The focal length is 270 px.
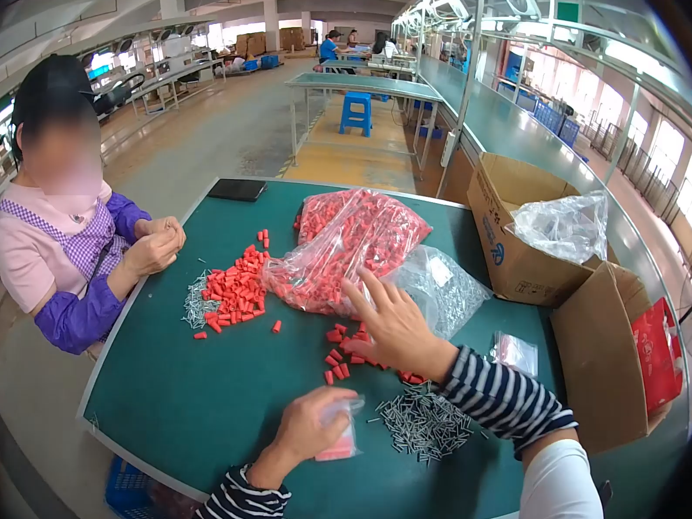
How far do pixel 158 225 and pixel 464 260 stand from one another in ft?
2.325

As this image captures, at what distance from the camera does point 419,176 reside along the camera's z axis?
7.000 feet

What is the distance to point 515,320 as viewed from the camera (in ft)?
1.603

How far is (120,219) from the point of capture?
0.518 meters

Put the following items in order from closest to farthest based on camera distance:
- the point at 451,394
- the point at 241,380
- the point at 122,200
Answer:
the point at 451,394
the point at 241,380
the point at 122,200

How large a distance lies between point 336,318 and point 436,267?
0.694 feet

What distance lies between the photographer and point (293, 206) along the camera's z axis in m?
0.665

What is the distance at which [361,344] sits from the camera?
352mm

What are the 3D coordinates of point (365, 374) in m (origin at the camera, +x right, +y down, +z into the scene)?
(0.034, 0.187, 0.408)

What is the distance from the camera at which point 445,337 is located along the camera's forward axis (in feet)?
1.412

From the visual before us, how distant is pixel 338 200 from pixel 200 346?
0.432 metres

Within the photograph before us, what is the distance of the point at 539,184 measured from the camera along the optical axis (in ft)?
2.155

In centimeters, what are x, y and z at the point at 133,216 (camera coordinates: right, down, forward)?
(-54.5, -11.8, 52.5)

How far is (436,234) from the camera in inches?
25.01

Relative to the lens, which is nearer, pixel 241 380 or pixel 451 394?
pixel 451 394

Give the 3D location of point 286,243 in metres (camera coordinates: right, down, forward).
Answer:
(-0.131, -0.036, 0.582)

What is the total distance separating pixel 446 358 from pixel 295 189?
0.578m

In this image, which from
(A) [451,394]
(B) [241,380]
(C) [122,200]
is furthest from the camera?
(C) [122,200]

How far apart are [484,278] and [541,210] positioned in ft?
0.677

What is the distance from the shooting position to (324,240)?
51.6cm

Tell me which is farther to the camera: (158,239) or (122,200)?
(122,200)

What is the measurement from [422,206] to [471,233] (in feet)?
0.505
